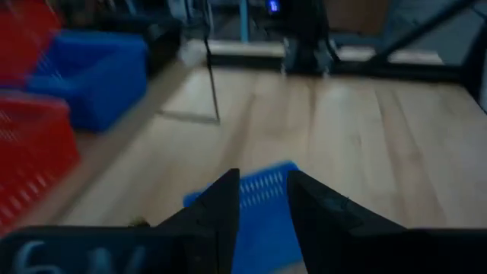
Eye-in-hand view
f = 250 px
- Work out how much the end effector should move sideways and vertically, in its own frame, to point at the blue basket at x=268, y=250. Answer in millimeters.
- The gripper should go 18 mm to the right and 178 mm down.
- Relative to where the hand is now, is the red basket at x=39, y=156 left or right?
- I'd say left.
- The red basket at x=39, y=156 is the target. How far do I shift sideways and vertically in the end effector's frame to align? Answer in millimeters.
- In gripper coordinates, pointing the fingers straight at the red basket at x=39, y=156 calls for a shift of 183 mm to the left and 28 mm down.
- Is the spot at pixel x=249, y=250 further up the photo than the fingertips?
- No.
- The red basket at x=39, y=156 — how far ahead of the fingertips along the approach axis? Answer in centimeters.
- 9.0 cm more.
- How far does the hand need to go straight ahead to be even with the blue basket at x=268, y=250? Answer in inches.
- About 5.6 in.
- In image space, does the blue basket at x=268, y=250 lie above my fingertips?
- No.
